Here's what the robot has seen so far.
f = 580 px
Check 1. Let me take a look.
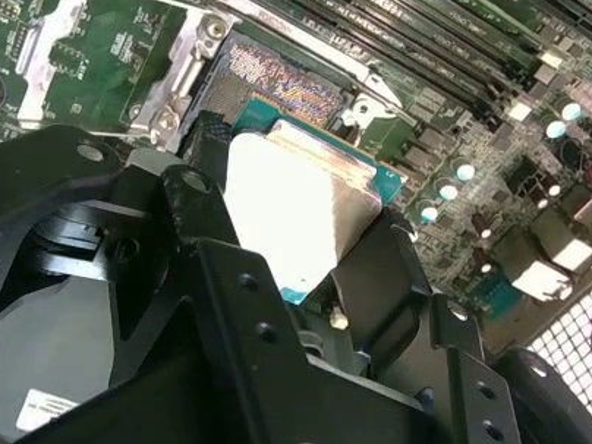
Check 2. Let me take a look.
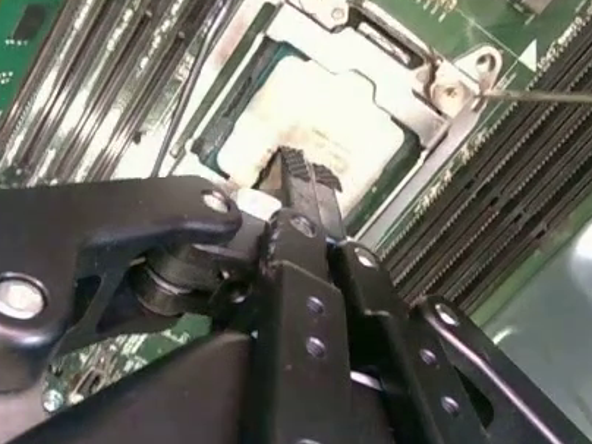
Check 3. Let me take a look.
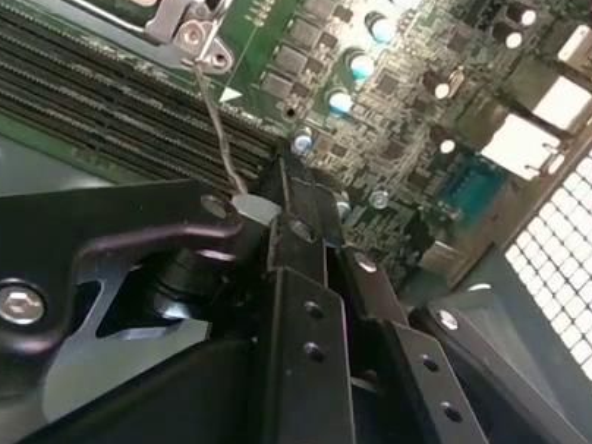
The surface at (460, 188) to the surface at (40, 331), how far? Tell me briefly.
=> Around 195 mm, point to point.
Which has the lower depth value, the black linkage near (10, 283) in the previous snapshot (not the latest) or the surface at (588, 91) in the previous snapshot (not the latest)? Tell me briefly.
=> Going with the black linkage near (10, 283) in the previous snapshot (not the latest).
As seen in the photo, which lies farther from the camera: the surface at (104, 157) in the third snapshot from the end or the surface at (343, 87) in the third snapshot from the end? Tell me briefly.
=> The surface at (343, 87) in the third snapshot from the end.
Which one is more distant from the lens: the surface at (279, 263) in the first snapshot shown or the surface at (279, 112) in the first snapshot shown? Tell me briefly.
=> The surface at (279, 263) in the first snapshot shown is the more distant one.
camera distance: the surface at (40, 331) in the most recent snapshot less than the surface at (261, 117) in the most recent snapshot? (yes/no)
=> yes
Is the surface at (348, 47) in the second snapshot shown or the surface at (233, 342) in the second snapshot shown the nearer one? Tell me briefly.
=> The surface at (233, 342) in the second snapshot shown is closer.
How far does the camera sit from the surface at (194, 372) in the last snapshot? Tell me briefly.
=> Close to 78 mm.
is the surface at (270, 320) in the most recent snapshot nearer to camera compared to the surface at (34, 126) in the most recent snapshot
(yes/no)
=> yes
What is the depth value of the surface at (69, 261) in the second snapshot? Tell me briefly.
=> Roughly 76 mm from the viewpoint.
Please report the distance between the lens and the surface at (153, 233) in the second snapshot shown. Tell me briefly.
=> Looks like 95 mm.
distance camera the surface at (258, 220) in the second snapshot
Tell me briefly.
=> It's 126 mm away.
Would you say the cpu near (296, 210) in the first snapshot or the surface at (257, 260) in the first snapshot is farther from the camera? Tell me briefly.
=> The cpu near (296, 210) in the first snapshot is the farther one.
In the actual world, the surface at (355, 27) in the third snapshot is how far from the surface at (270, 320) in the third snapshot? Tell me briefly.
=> Best guess: 146 mm.
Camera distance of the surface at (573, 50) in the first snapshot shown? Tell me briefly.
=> It's about 245 mm away.
